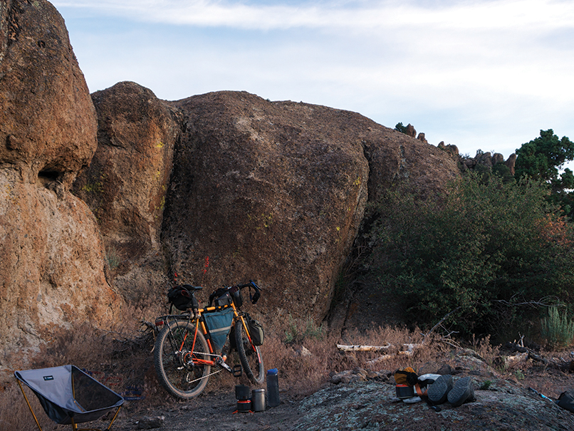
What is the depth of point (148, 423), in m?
5.590
